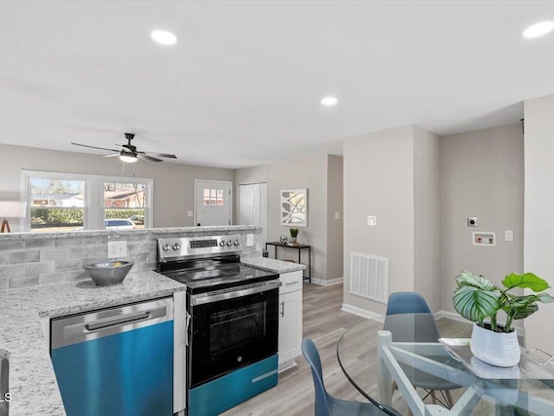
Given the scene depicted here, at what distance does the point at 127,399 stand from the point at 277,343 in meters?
1.08

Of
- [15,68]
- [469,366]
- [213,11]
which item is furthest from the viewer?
[15,68]

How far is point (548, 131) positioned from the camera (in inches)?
103

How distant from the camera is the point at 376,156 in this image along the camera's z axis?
3913 mm

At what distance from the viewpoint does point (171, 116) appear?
11.5 feet

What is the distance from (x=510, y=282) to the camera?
4.08ft

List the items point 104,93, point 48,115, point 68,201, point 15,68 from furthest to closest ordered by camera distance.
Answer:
point 68,201
point 48,115
point 104,93
point 15,68

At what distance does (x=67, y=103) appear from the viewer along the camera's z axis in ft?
10.3

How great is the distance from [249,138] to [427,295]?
127 inches

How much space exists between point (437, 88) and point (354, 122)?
3.65 feet

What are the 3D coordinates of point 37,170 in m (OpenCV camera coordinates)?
(-4.15, -0.66, 5.49)

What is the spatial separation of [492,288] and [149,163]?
21.8 feet

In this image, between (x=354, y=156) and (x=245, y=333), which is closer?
(x=245, y=333)

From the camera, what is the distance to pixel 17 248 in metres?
1.95

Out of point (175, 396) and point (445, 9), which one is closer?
point (445, 9)

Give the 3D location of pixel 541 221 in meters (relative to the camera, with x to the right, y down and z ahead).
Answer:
(2.37, 0.12, 2.62)

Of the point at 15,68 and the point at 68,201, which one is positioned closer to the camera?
the point at 15,68

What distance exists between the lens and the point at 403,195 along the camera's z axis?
11.8ft

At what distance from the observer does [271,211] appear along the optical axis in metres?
6.84

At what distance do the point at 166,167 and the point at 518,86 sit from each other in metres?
6.33

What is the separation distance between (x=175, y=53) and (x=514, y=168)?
12.3ft

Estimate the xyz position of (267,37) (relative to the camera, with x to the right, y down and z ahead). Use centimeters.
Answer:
(-6, -104, 187)

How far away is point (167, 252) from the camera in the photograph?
2401 millimetres
